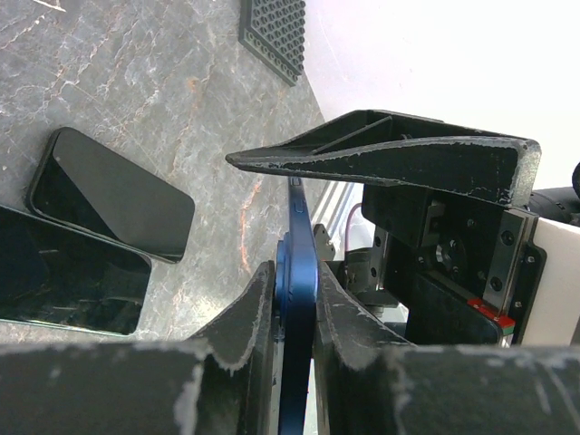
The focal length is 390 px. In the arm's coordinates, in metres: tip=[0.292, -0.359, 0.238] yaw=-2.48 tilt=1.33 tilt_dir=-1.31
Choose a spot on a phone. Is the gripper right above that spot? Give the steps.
Phone: pixel (16, 269)
Going straight down, the gripper lands at: (24, 286)
Offset right in the picture ≈ -0.006 m
Offset up in the picture ≈ 0.011 m
Picture right, in the arm's axes = (cos(yaw), sin(yaw)) = (cos(-2.48), sin(-2.48)) = (-0.789, -0.614)
Picture up, in the arm's axes = (-sin(yaw), cos(yaw)) = (0.614, -0.789)
Move = offset right * picture right + offset up * picture up = -0.006 * (-0.789, -0.614) + 0.011 * (0.614, -0.789) = (0.011, -0.005) m
Goal = tip + move = (0.292, -0.359) + (0.011, -0.005) = (0.303, -0.364) m
Length of the move = sqrt(0.011^2 + (-0.005)^2) = 0.012 m
Lined up (within 0.02 m)? 0.012 < 0.02, so yes
